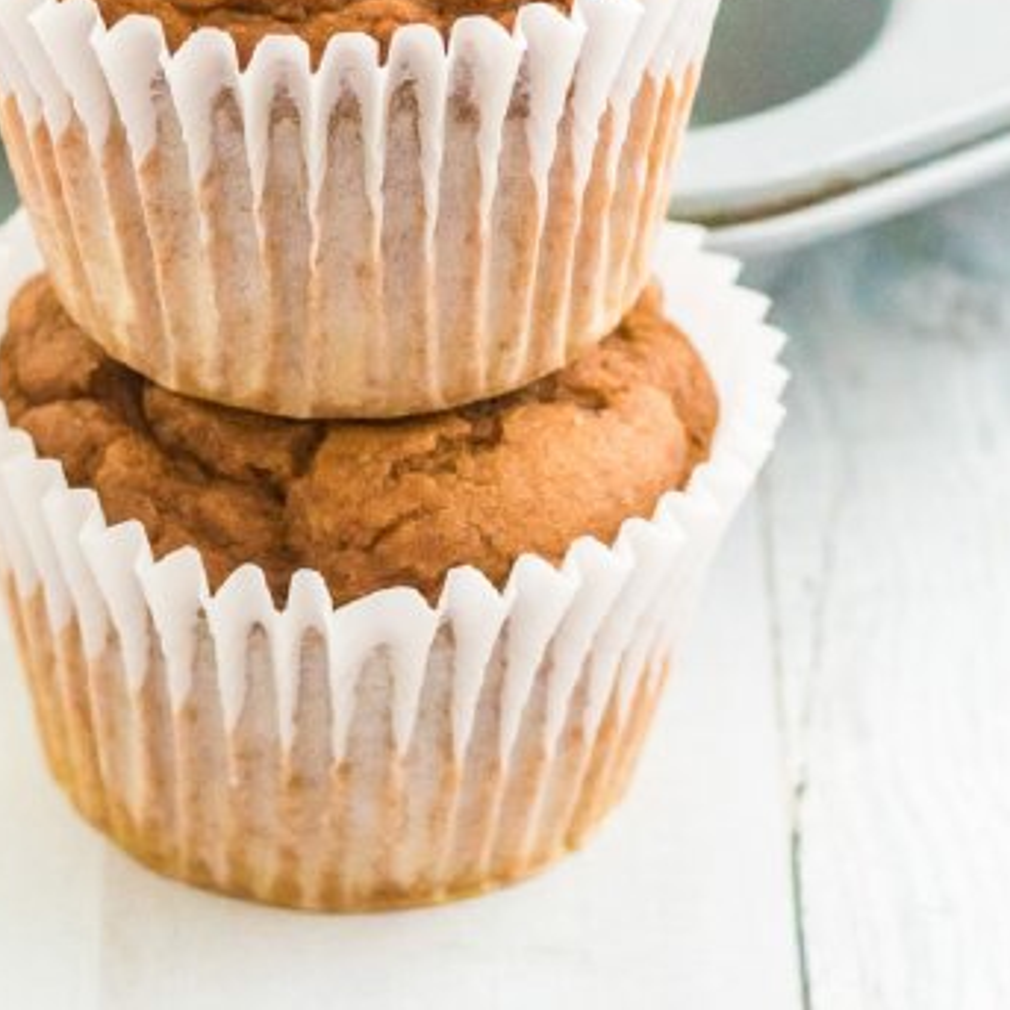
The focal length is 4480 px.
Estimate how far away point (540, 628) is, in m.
0.376
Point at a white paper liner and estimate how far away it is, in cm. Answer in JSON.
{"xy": [351, 145], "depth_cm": 35.6}
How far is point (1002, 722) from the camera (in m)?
0.420
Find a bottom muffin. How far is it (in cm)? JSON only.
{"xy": [351, 587], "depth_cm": 37.3}
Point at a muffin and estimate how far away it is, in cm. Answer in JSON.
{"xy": [343, 4], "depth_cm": 35.4}
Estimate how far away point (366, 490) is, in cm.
37.3
